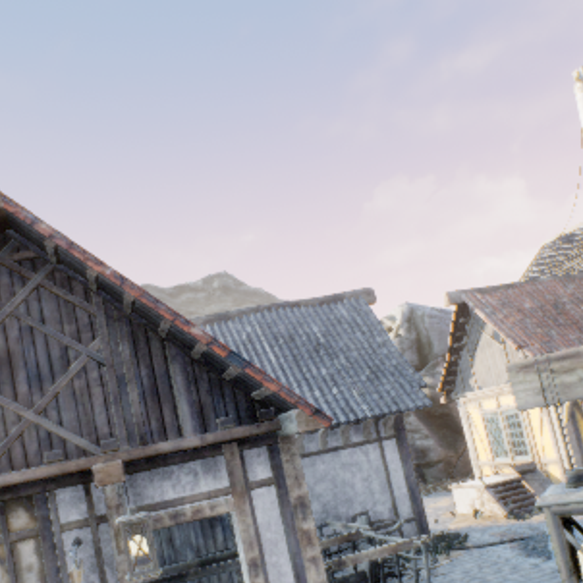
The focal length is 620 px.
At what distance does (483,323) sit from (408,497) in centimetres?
619

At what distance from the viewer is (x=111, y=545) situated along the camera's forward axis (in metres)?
6.36

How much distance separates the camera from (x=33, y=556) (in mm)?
6102

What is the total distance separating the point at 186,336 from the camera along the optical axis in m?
6.54

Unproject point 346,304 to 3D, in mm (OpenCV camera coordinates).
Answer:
(1296, 416, 15497)

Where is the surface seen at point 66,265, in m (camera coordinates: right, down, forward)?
(-2.51, -0.26, 6.77)

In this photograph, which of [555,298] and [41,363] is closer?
[41,363]

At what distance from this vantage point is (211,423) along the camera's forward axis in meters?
6.81

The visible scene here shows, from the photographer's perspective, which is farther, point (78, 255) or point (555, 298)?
point (555, 298)

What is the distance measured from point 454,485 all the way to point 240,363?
12.0 meters

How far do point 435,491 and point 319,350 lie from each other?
10.3 meters

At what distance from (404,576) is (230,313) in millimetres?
6955

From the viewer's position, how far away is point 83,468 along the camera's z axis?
20.5ft

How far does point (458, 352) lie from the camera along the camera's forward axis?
18.5 metres

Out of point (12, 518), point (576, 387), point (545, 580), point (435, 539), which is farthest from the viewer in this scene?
point (435, 539)

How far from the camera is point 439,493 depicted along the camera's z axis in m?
20.9

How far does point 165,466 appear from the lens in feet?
22.1

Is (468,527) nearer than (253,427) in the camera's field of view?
No

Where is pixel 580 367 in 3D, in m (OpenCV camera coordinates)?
(1.05, 0.30, 2.37)

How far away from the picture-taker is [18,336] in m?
6.49

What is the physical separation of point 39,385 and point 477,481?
43.2 feet

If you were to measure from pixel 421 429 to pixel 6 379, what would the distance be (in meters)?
18.6

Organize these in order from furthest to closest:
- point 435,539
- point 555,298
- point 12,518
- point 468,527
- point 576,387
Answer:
point 555,298 → point 468,527 → point 435,539 → point 12,518 → point 576,387
